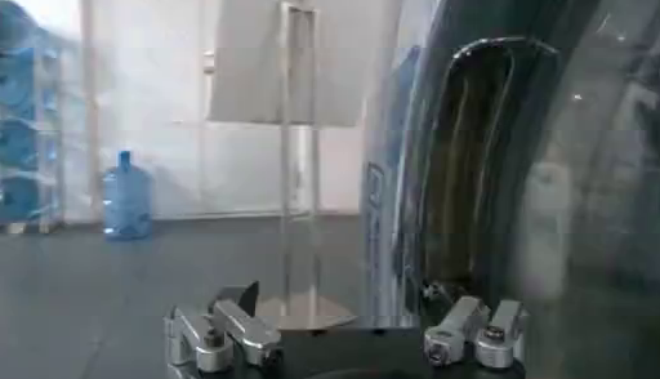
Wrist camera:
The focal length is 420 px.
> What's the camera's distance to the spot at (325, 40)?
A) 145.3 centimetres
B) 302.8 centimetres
A)
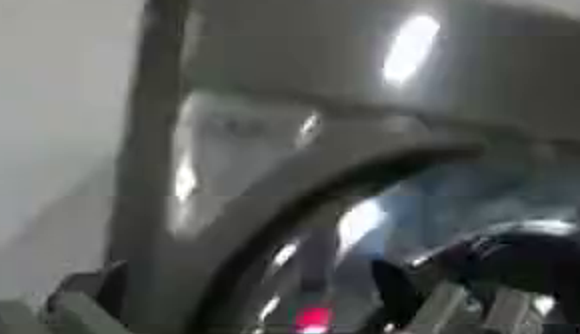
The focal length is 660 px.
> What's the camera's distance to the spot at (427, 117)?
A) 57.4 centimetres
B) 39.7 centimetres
A)
